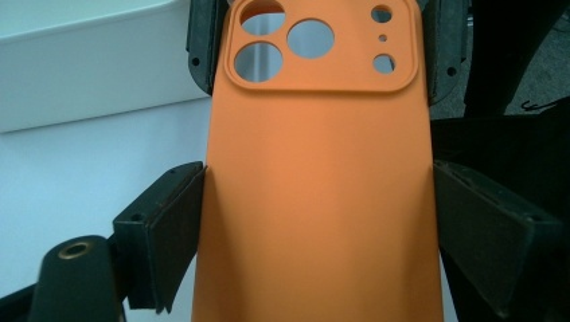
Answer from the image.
1. How much distance separates the camera from the spot at pixel (339, 114)?
It's 101 millimetres away.
2. What's the camera's distance to the spot at pixel (71, 181)?
It's about 248 millimetres away.
3. What's the camera depth reading for the spot at pixel (199, 291)?
Looks like 94 millimetres.
4. Give me the range from the camera to the spot at pixel (354, 28).
Maybe 108 millimetres.
5. Depth to the spot at pixel (445, 224), please.
It's about 81 millimetres away.
6. I'd like the distance from the camera to the spot at pixel (305, 63).
Around 106 millimetres.
